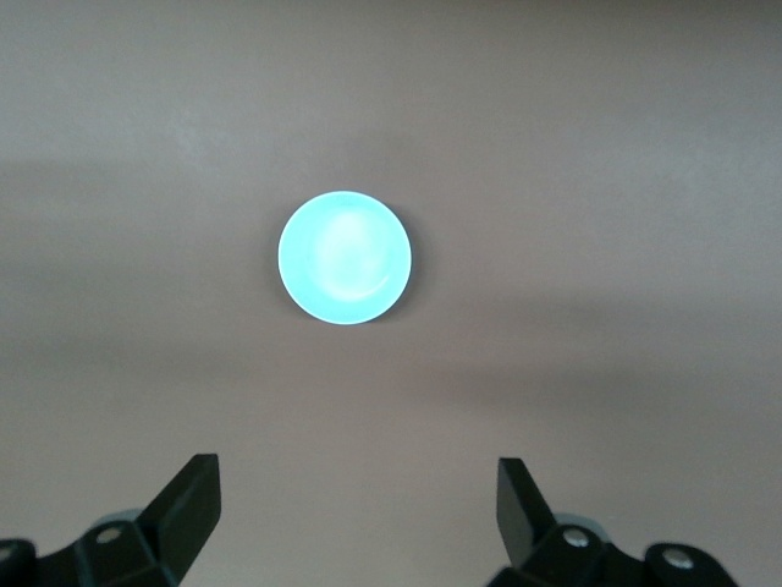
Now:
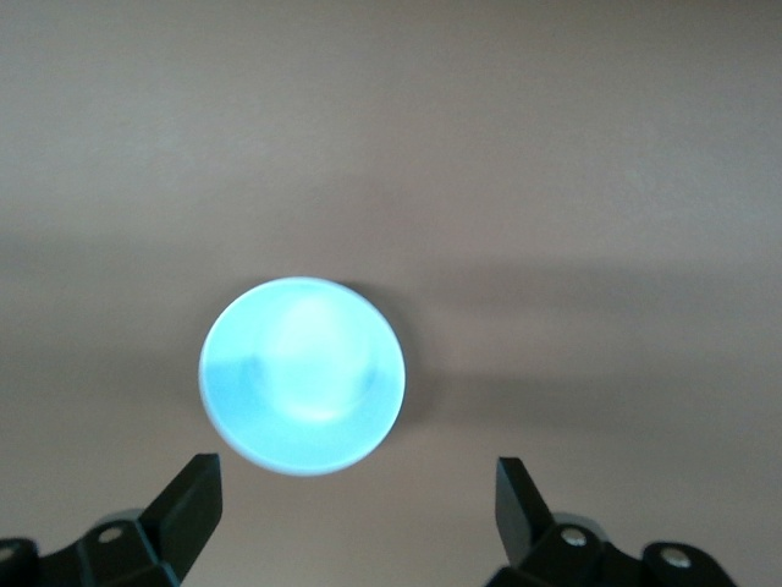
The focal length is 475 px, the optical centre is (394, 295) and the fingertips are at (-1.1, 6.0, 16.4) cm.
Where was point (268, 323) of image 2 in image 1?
[317, 230]
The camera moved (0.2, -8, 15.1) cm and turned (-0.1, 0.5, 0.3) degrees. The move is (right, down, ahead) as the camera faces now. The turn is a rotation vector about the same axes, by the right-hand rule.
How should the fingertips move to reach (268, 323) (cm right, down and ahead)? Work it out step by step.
Match in image 1: (317, 230)
Lens distortion: small
Without the rotation = (317, 230) rotated by (0.1, -0.5, -0.3) degrees = (312, 229)
Disparity in y = 229 − 323 = -94 px
Pixels from centre = 229 − 295 = -66 px
Depth = (focal length × move down − pixels from centre × move ahead) / disparity = (475 × (-8) − (-66) × 15.1) / (-94) = (-3800 − (-996.6)) / (-94) = -2803.4 / (-94) = 29.8 cm
Right of the camera = (x − centre x) × depth / focal length = (268 − 394) × 29.8 / 475 = -7.9 cm
Down from the camera = (y − centre y) × depth / focal length = (323 − 295) × 29.8 / 475 = 1.8 cm
Offset = (right, down, depth) − fingertips = (-7.9, 1.8, 29.8) − (-1.1, 6.0, 16.4) = (-6.8, -4.2, 13.4) cm
Between the fingers? no
